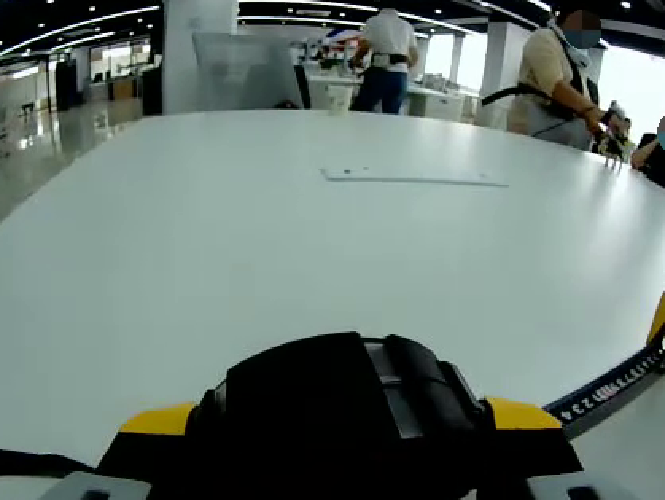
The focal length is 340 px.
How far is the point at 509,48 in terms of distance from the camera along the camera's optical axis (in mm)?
4585

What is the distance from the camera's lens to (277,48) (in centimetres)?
111.9

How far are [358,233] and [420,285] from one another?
0.289 ft

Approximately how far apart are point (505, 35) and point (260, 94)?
571.2 centimetres

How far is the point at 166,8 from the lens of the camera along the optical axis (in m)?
3.355

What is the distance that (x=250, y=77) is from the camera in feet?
3.485

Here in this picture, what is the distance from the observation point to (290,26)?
5340mm

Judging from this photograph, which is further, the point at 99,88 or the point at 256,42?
the point at 99,88

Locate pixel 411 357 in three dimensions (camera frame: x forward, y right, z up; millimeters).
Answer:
(78, 19, -27)

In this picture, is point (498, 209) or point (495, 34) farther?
point (495, 34)

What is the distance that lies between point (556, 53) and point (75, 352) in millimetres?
1685

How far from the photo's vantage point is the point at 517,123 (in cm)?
130.6

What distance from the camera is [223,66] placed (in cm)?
96.0

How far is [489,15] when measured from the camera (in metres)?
4.495

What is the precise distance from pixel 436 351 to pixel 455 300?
0.059 meters

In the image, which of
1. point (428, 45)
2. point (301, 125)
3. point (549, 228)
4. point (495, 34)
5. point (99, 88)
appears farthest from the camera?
point (428, 45)

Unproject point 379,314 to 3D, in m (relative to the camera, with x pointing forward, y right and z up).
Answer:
(0.220, 0.031, -0.043)

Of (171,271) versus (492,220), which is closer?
(171,271)

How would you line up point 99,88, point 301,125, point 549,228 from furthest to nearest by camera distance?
point 99,88 > point 301,125 > point 549,228

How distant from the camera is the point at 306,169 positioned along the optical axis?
463 millimetres

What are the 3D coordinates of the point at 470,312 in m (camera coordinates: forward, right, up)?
(0.227, 0.100, -0.046)

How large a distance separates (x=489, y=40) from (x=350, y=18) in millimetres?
2636

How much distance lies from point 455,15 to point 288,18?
318.0 cm
